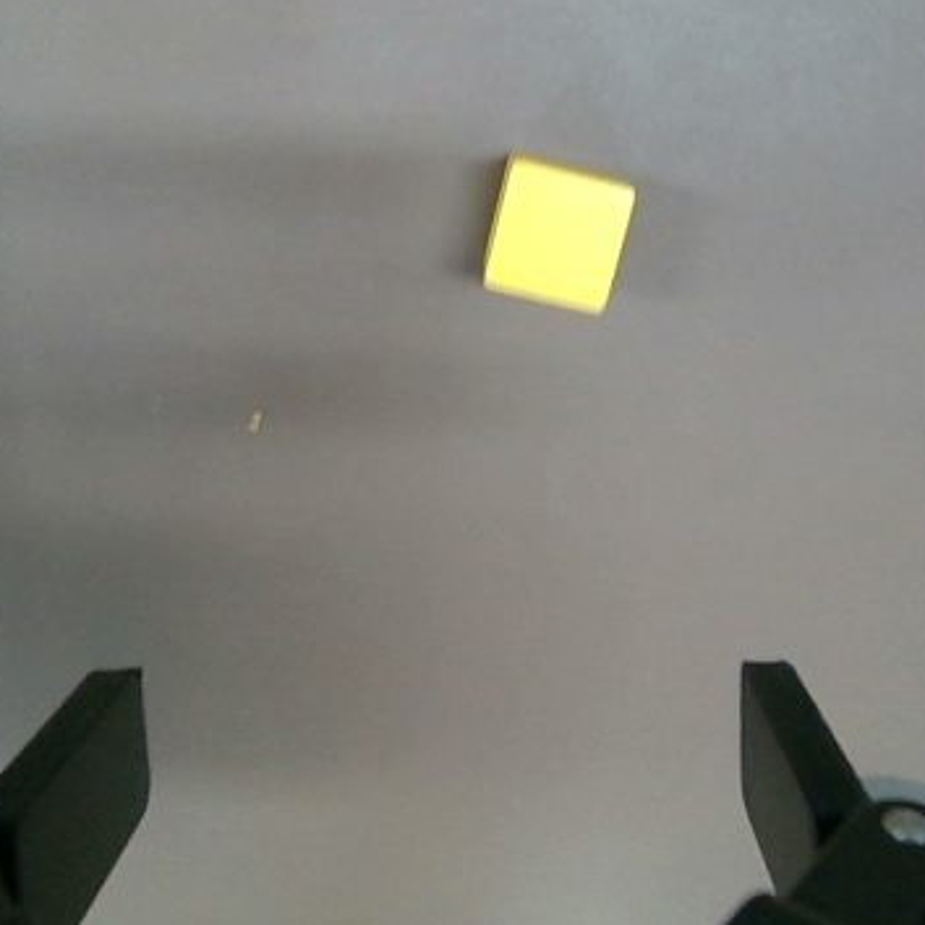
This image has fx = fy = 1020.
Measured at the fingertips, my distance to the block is twenty-five centimetres.
